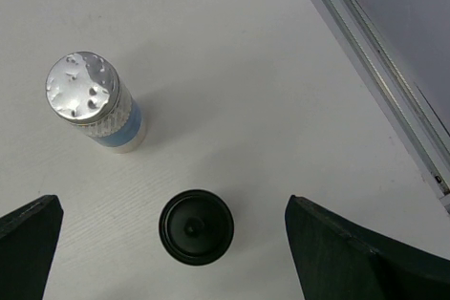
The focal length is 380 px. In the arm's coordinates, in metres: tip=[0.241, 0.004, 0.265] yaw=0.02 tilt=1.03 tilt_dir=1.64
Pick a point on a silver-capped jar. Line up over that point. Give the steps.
Silver-capped jar: pixel (88, 95)
Going straight down, the gripper lands at: (191, 210)
Error right in the picture ~ -0.076 m
Error up in the picture ~ 0.088 m
Picture right, in the arm's axes = (cos(yaw), sin(yaw)) = (cos(0.02), sin(0.02)) = (1.000, 0.020)
Picture up, in the arm's axes = (-sin(yaw), cos(yaw)) = (-0.020, 1.000)
Move = error right * picture right + error up * picture up = -0.076 * (1.000, 0.020) + 0.088 * (-0.020, 1.000) = (-0.078, 0.086) m
Target = tip + move = (0.241, 0.004) + (-0.078, 0.086) = (0.163, 0.090) m
Distance to move = sqrt((-0.078)**2 + 0.086**2) = 0.116 m
Lined up before the move (within 0.02 m)? 0.116 >= 0.02, so no
